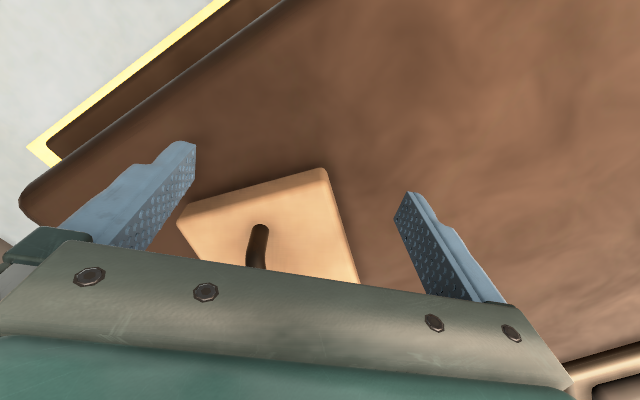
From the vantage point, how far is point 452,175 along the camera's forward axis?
17.5 cm

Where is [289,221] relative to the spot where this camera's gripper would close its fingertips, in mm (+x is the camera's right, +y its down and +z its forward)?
(-9, 20, 9)

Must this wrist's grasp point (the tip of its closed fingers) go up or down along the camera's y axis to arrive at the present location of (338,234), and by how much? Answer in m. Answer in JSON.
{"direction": "down", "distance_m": 0.028}

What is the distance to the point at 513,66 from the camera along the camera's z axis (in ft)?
0.469

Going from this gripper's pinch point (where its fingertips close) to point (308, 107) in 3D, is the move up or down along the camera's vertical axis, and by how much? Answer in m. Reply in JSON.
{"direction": "up", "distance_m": 0.041}

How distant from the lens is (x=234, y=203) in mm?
157

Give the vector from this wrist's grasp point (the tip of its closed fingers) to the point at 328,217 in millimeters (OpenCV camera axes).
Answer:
(13, 18, 8)

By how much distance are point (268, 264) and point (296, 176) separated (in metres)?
0.059

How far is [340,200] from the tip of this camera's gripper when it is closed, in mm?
37

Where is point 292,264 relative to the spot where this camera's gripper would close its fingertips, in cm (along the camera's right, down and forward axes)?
(-0.9, 4.8, 2.6)

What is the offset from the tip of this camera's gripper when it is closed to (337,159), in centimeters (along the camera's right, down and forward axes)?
(1.9, -1.6, 1.4)

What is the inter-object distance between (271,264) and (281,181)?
0.176 ft

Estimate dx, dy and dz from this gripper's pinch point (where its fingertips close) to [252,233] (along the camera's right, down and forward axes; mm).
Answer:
(-28, 26, 3)

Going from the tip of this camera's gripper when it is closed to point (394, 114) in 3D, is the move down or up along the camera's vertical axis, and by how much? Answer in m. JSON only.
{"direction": "up", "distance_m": 0.038}

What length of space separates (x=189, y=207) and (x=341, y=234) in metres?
0.091

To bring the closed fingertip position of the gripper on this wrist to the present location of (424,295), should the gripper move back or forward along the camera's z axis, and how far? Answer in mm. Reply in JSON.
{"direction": "back", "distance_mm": 80}

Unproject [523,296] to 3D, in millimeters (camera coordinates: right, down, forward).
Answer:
(170, 81, 239)

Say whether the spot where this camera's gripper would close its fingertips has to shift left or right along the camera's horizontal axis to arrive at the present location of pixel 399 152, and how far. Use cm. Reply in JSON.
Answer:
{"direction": "right", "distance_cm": 5.5}

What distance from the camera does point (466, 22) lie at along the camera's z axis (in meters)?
0.132

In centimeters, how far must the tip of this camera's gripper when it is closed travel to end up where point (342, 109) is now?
4.5
